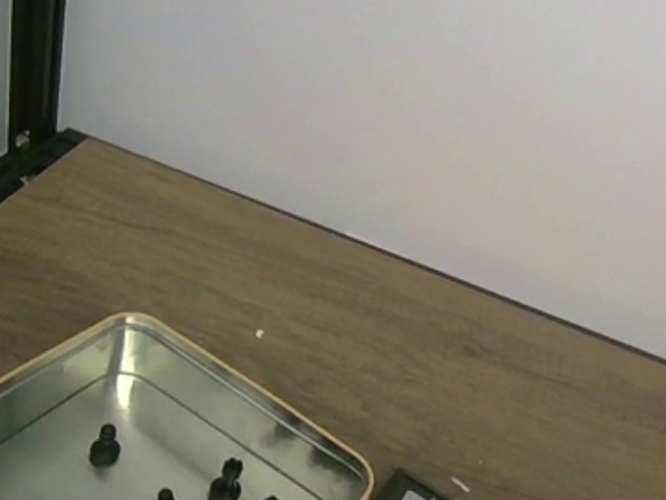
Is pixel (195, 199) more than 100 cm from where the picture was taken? Nope
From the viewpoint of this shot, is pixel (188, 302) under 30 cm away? Nope
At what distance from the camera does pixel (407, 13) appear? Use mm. Depth: 593 mm.
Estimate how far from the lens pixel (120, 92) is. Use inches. I'd estimate 27.2 in.
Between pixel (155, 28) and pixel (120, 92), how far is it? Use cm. My estimate is 7.2 cm.
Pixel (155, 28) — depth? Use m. Pixel (155, 28) sits about 0.653 m away.
